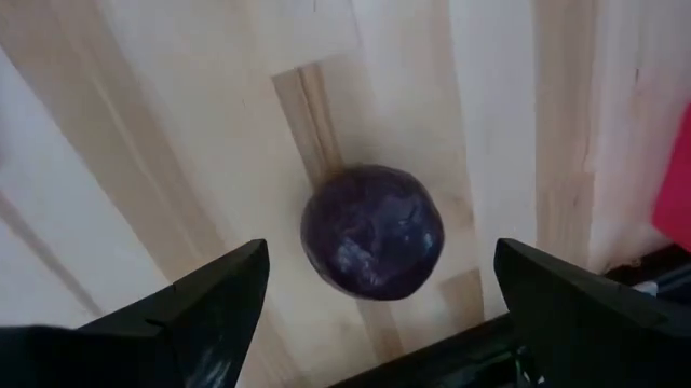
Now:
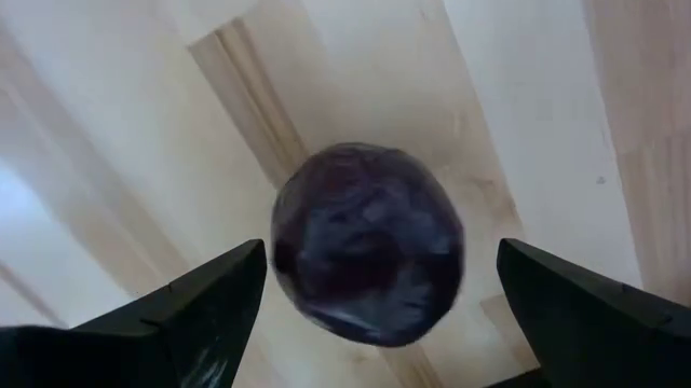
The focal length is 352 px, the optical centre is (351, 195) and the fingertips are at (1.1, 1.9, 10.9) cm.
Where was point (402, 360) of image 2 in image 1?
[376, 328]
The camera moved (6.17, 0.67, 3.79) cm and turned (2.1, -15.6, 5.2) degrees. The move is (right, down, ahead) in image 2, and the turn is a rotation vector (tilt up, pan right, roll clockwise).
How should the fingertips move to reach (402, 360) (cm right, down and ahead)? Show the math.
In image 1: (376, 328)
Lens distortion: small
Corrected for the turn = (376, 328) rotated by (-2.1, 15.6, -5.2) degrees = (492, 345)
Shift in x = 492 - 402 = 90 px
Pixels from centre = 492 - 351 = 141 px
Depth = (focal length × move right - pixels from centre × move ahead) / shift = (352 × 6.17 - 141 × 3.79) / 90 = (2171.84 - 534.39) / 90 = 1637.45 / 90 = 18.2 cm
Right of the camera = (x - centre x) × depth / focal length = (402 - 351) × 18.2 / 352 = 2.6 cm
Down from the camera = (y - centre y) × depth / focal length = (360 - 195) × 18.2 / 352 = 8.5 cm
From the fingertips = (right, down, depth) - fingertips = (2.6, 8.5, 18.2) - (1.1, 1.9, 10.9) = (1.5, 6.6, 7.3) cm
Would closing now pinch that exact spot? no
